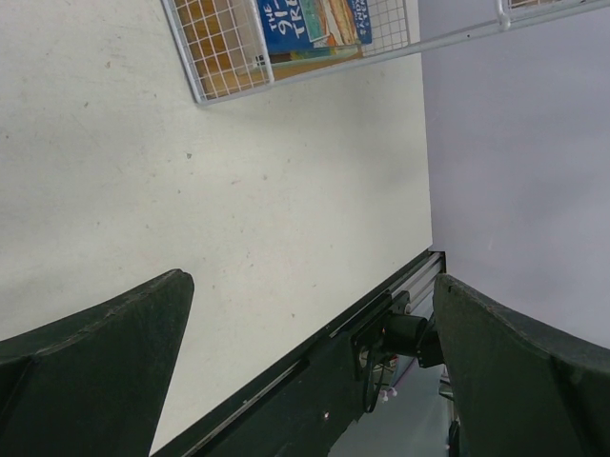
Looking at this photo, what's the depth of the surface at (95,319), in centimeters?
9.8

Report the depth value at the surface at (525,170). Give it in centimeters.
73.9

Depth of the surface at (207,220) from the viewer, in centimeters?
36.1

